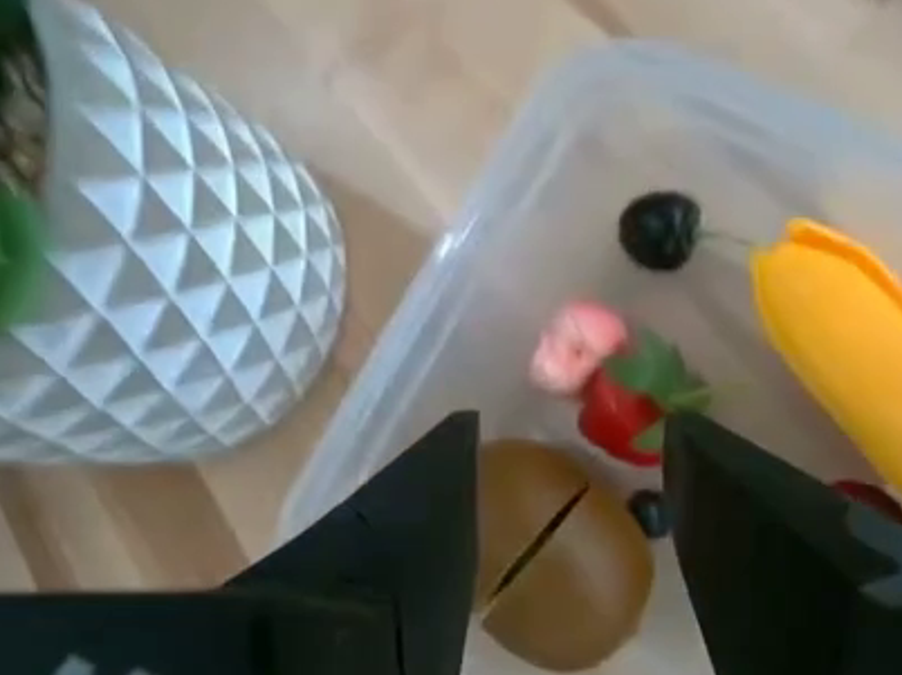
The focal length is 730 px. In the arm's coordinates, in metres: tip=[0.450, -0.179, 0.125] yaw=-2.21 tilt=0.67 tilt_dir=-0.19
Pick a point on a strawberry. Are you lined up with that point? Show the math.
Strawberry: pixel (640, 389)
Going straight down, the gripper lands at: (677, 465)
Error right in the picture ≈ -0.005 m
Error up in the picture ≈ 0.020 m
Picture right, in the arm's axes = (cos(yaw), sin(yaw)) = (cos(-2.21), sin(-2.21)) = (-0.597, -0.803)
Picture up, in the arm's axes = (-sin(yaw), cos(yaw)) = (0.803, -0.597)
Move = error right × picture right + error up × picture up = -0.005 × (-0.597, -0.803) + 0.020 × (0.803, -0.597) = (0.019, -0.008) m
Goal = tip + move = (0.450, -0.179) + (0.019, -0.008) = (0.469, -0.187) m
Distance to move = √(0.019² + (-0.008)²) = 0.021 m
Lined up (within 0.02 m)? 0.021 ≥ 0.02, so no
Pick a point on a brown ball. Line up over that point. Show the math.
Brown ball: pixel (566, 557)
Going straight down, the gripper lands at: (677, 465)
Error right in the picture ≈ -0.024 m
Error up in the picture ≈ -0.025 m
Picture right, in the arm's axes = (cos(yaw), sin(yaw)) = (cos(-2.21), sin(-2.21)) = (-0.597, -0.803)
Picture up, in the arm's axes = (-sin(yaw), cos(yaw)) = (0.803, -0.597)
Move = error right × picture right + error up × picture up = -0.024 × (-0.597, -0.803) + (-0.025) × (0.803, -0.597) = (-0.006, 0.034) m
Goal = tip + move = (0.450, -0.179) + (-0.006, 0.034) = (0.444, -0.145) m
Distance to move = √((-0.006)² + 0.034²) = 0.035 m
Lined up before moving (within 0.02 m)? 0.035 ≥ 0.02, so no
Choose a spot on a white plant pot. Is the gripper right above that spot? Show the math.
White plant pot: pixel (167, 355)
Going straight down, the gripper lands at: (677, 465)
Error right in the picture ≈ -0.120 m
Error up in the picture ≈ 0.026 m
Picture right, in the arm's axes = (cos(yaw), sin(yaw)) = (cos(-2.21), sin(-2.21)) = (-0.597, -0.803)
Picture up, in the arm's axes = (-sin(yaw), cos(yaw)) = (0.803, -0.597)
Move = error right × picture right + error up × picture up = -0.120 × (-0.597, -0.803) + 0.026 × (0.803, -0.597) = (0.093, 0.081) m
Goal = tip + move = (0.450, -0.179) + (0.093, 0.081) = (0.543, -0.098) m
Distance to move = √(0.093² + 0.081²) = 0.123 m
Lined up (within 0.02 m)? 0.123 ≥ 0.02, so no
